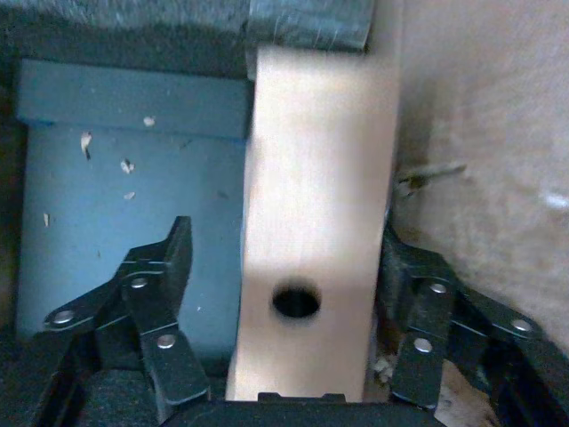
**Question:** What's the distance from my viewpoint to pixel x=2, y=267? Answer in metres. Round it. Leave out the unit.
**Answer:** 0.31

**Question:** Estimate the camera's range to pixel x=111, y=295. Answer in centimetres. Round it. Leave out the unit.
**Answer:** 10

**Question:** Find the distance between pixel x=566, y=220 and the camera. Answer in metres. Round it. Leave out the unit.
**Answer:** 0.10

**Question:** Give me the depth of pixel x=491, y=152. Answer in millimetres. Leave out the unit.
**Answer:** 128

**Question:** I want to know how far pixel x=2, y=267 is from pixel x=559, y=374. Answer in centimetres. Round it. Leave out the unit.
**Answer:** 37

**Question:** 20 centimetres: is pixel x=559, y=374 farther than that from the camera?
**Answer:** no

